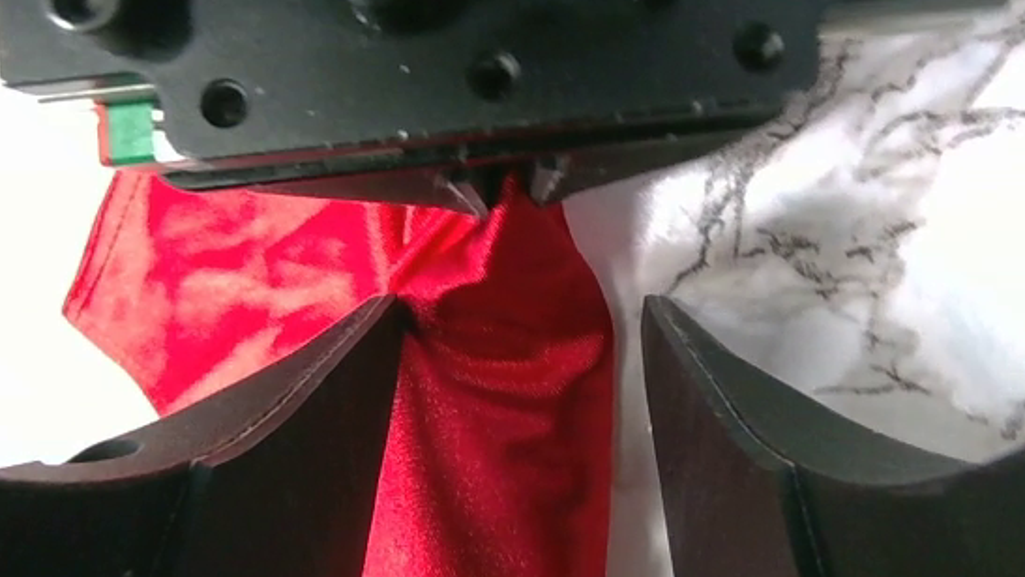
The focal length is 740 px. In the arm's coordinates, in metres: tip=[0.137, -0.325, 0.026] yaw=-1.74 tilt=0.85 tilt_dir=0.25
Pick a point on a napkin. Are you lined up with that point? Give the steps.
Napkin: at (491, 480)
Where the gripper would land if it went straight down: (533, 310)
Offset right in the image ≈ -0.010 m
Offset up in the image ≈ -0.039 m
Image right, in the arm's axes = (cos(yaw), sin(yaw)) = (cos(-1.74), sin(-1.74)) = (-0.168, -0.986)
Image up, in the arm's axes = (-sin(yaw), cos(yaw)) = (0.986, -0.168)
Move = offset right * image right + offset up * image up = -0.010 * (-0.168, -0.986) + (-0.039) * (0.986, -0.168) = (-0.037, 0.016) m
Goal = tip + move = (0.137, -0.325) + (-0.037, 0.016) = (0.100, -0.309) m
Distance to move = sqrt((-0.037)^2 + 0.016^2) = 0.040 m
Lined up (within 0.02 m)? 0.040 >= 0.02, so no
